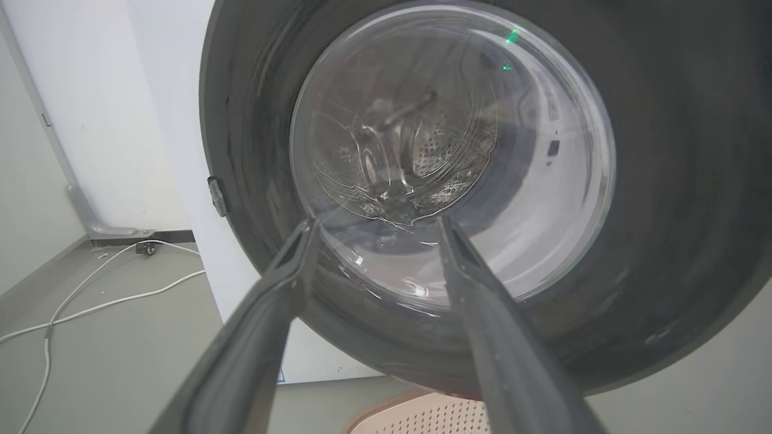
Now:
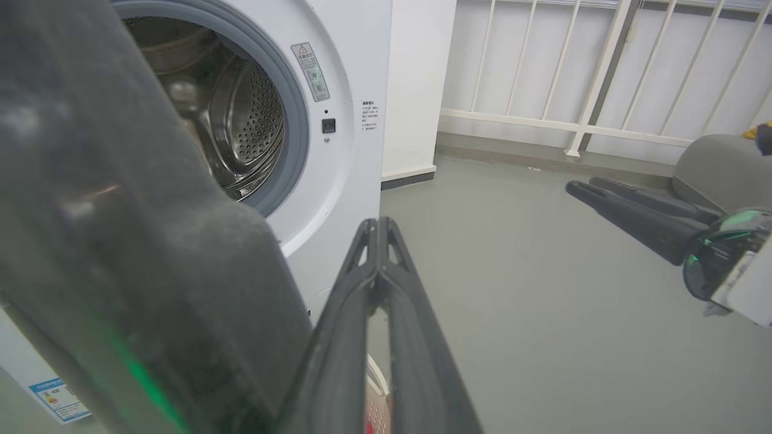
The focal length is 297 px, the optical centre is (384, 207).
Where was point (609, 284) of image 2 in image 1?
out of view
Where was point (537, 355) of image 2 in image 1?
out of view
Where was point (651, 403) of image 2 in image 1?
out of view
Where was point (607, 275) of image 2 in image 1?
out of view
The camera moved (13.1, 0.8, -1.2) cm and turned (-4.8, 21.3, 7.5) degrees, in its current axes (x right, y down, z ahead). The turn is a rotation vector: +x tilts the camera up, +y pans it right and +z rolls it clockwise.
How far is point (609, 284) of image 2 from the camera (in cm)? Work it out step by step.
Same point in image 1: out of view, so can't triangulate
Depth ≈ 86.7 cm
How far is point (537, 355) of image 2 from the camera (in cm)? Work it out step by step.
Same point in image 1: out of view, so can't triangulate
Depth ≈ 66.2 cm
